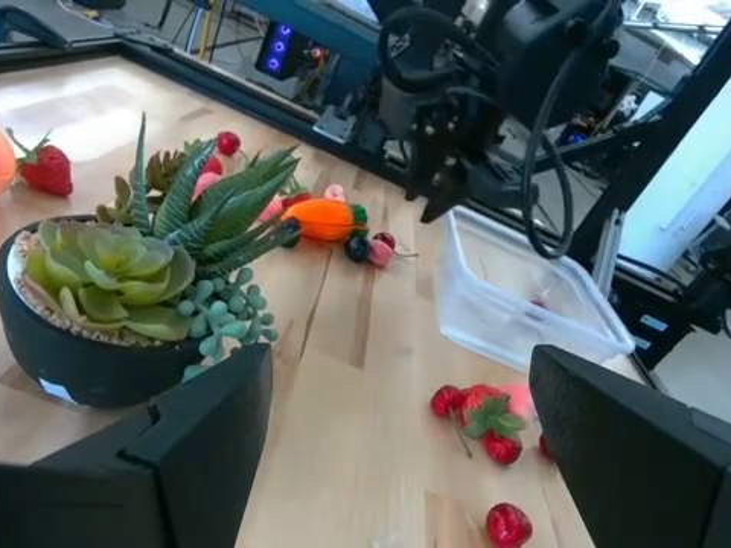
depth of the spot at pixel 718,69 55.3cm
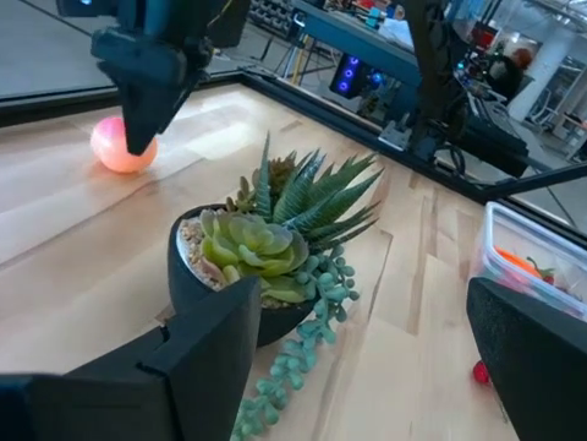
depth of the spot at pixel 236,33 352.9cm
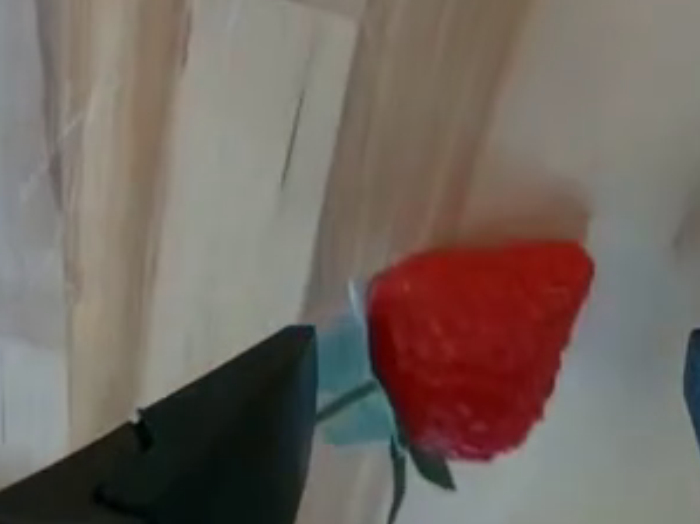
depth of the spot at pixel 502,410 11.9cm
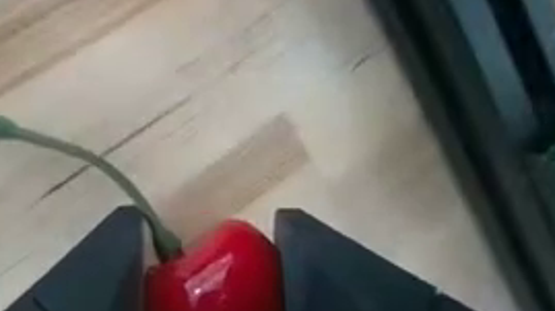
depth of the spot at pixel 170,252 11.7cm
